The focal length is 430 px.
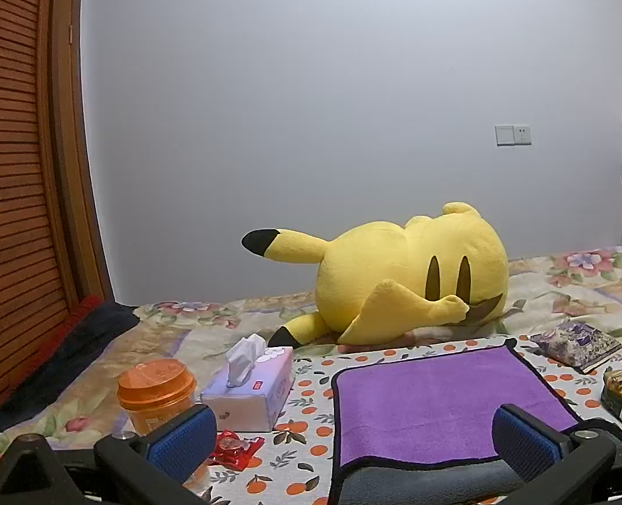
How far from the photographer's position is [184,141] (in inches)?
74.26

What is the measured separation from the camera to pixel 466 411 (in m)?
0.478

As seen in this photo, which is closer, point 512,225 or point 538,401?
point 538,401

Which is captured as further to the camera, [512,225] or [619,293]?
[512,225]

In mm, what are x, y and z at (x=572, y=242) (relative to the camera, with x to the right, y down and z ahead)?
(1247, -82, 1794)

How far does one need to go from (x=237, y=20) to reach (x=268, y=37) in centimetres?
18.0

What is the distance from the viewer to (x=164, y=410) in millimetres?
368

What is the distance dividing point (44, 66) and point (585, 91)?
7.054 feet

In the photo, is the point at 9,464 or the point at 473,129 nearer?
the point at 9,464

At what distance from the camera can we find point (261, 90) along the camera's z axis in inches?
71.72

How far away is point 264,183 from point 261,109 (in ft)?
1.099

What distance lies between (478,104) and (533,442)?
6.305 ft

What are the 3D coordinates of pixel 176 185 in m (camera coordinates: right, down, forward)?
(-0.628, -0.322, 1.924)

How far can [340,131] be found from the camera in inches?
71.83

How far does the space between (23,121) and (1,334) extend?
48.1 centimetres

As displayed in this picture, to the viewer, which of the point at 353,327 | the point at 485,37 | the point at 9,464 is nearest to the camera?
the point at 9,464

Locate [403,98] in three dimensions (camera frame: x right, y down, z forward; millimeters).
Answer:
(386, -687, 1776)

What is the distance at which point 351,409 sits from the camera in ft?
1.740

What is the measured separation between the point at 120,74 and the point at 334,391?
6.382 feet

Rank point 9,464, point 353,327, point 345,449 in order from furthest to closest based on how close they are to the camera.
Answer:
point 353,327 > point 345,449 > point 9,464

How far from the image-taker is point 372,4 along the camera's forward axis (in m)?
1.714

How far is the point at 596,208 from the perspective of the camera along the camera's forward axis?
1.753 meters

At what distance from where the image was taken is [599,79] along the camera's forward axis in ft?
5.387
